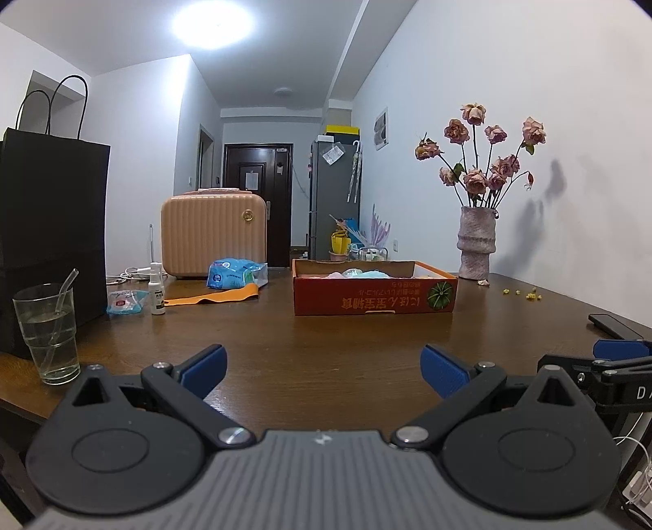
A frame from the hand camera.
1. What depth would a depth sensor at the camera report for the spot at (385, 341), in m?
0.44 meters
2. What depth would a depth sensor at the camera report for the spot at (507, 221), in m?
1.02 meters
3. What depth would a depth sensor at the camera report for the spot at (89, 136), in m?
2.39 meters
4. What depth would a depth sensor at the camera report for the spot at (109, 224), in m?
2.62 meters
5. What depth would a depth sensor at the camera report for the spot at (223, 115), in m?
4.36 meters
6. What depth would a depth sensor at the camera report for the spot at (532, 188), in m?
0.86 meters
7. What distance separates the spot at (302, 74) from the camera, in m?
3.26 meters
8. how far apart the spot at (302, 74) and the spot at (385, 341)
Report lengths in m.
3.85 meters
